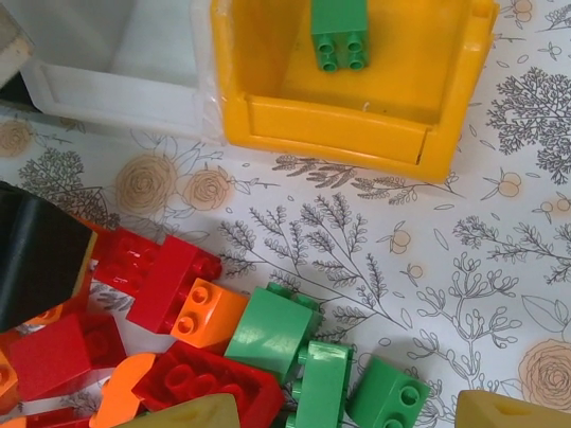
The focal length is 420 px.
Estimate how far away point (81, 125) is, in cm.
27.1
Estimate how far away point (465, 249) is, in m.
0.227
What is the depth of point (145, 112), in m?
0.229
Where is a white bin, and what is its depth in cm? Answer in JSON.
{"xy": [117, 63], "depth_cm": 27.8}
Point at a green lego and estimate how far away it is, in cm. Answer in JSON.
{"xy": [387, 402], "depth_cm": 18.7}
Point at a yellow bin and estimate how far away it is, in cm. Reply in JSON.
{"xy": [392, 101], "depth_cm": 24.8}
